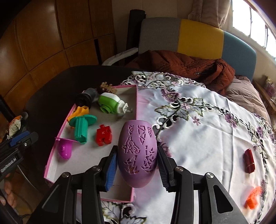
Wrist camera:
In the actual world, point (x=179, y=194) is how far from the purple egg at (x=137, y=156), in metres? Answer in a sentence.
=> The vector from point (x=179, y=194) to the purple egg at (x=137, y=156) has a length of 0.054m.
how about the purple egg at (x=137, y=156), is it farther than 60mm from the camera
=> Yes
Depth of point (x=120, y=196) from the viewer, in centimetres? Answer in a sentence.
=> In this image, the depth of point (x=120, y=196) is roughly 14.7cm.
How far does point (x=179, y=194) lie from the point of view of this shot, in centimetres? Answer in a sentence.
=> The distance between the lens and point (x=179, y=194) is 5.1cm.
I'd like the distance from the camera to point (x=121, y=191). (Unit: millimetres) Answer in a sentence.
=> The estimated depth of point (x=121, y=191) from the camera is 153mm.
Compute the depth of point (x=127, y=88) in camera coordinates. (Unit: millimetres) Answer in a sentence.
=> The distance from the camera to point (x=127, y=88) is 317mm.
